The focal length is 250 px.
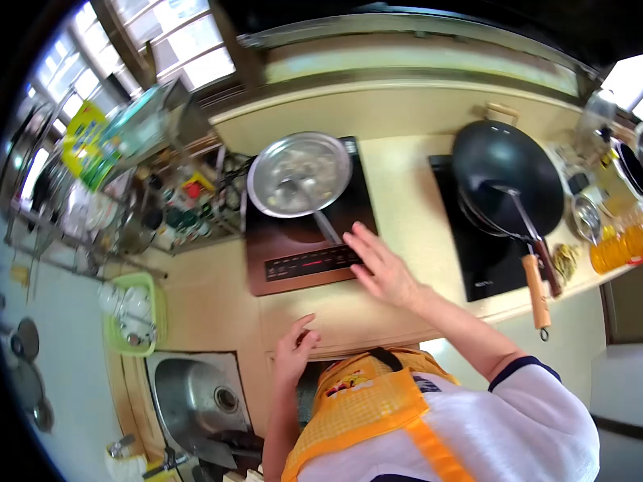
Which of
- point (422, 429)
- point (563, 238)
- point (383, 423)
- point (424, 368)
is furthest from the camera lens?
point (563, 238)

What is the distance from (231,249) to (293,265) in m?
0.227

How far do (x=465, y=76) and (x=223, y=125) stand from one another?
2.303 feet

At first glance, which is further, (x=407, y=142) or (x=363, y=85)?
(x=407, y=142)

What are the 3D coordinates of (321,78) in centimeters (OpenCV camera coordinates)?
(-2.0, -40.1, 51.8)

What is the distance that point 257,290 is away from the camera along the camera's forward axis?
1.805 ft

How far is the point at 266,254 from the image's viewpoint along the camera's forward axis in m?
0.564

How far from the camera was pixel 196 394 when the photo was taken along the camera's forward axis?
71.5cm

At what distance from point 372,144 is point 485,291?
576 millimetres

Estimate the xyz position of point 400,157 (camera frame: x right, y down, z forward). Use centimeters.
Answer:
(21.7, -24.4, 65.8)

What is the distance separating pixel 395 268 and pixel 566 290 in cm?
59.8

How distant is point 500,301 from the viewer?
0.502 meters

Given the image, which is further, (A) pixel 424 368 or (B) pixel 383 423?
(A) pixel 424 368

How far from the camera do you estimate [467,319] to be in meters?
0.314

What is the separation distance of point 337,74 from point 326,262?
45.6 centimetres

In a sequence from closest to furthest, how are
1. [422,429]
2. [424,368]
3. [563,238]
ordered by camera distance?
[422,429] < [424,368] < [563,238]

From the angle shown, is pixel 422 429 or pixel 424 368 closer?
pixel 422 429

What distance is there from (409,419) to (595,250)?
0.870 metres

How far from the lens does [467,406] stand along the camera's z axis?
0.541 feet

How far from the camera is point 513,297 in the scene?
19.55 inches

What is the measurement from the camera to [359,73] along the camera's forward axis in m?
0.512

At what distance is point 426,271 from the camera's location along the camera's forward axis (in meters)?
0.546

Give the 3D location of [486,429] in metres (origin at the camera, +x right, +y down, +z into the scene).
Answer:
(0.133, 0.164, 0.130)
